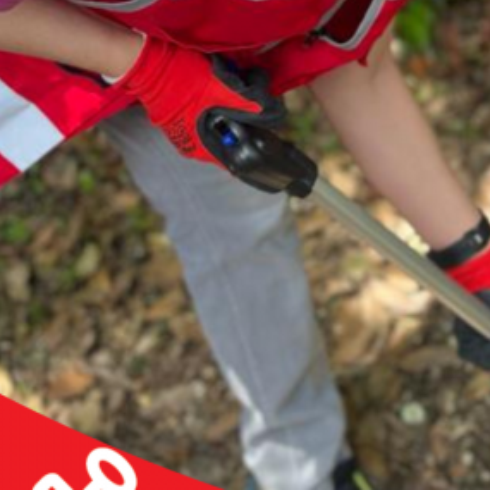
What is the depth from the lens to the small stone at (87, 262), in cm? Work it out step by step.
Opposite edges: (96, 244), (78, 276)
Real size parallel to the image plane ~ 10.1 cm
Size in the image = sqrt((96 - 78)**2 + (276 - 244)**2) = 37 px
Focal length ~ 1210 px
Distance from the camera = focal length * real size / size in the image = 1210 * 10.1 / 37 = 330.3 cm
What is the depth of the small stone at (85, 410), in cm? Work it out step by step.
Opposite edges: (93, 389), (93, 435)
Real size parallel to the image plane ~ 11.7 cm
Size in the image = 435 - 389 = 46 px
Distance from the camera = focal length * real size / size in the image = 1210 * 11.7 / 46 = 307.8 cm
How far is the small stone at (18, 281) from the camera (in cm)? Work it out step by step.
Opposite edges: (17, 261), (17, 301)
Real size parallel to the image plane ~ 10.7 cm
Size in the image = 301 - 261 = 40 px
Distance from the camera = focal length * real size / size in the image = 1210 * 10.7 / 40 = 323.7 cm
